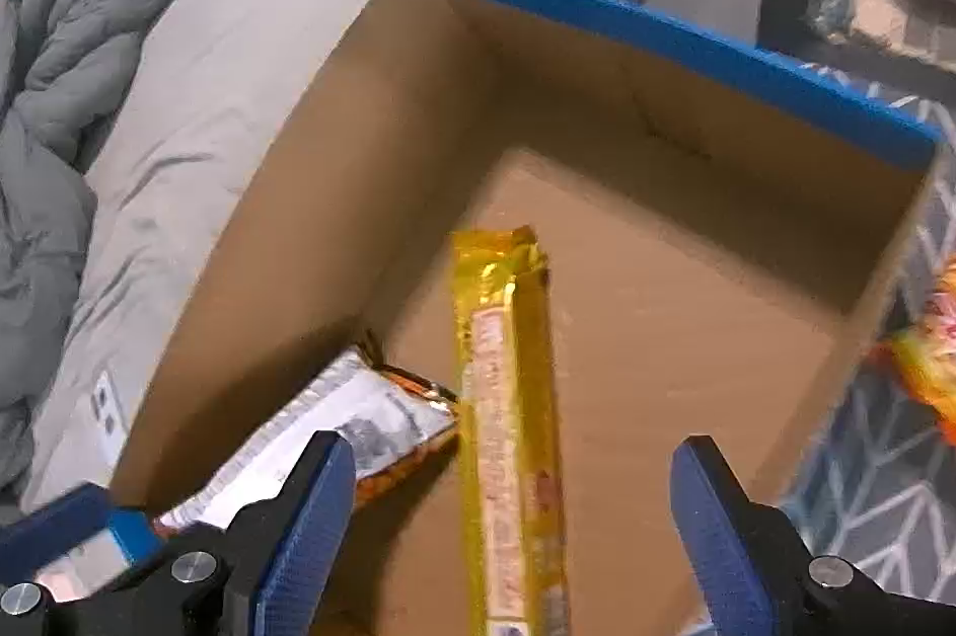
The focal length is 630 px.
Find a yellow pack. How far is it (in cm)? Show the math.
Location: (498, 277)
Edge pixels: (461, 473), (559, 466)
Span in pixels = √((559 - 461)² + (473 - 466)²) = 98 px
Real span ≈ 4.3 cm
Distance from the camera = focal length · real span / span in pixels = 630 · 4.3 / 98 = 27.6 cm
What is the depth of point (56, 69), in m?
0.928
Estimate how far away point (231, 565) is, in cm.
7.7
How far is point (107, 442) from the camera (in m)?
0.800
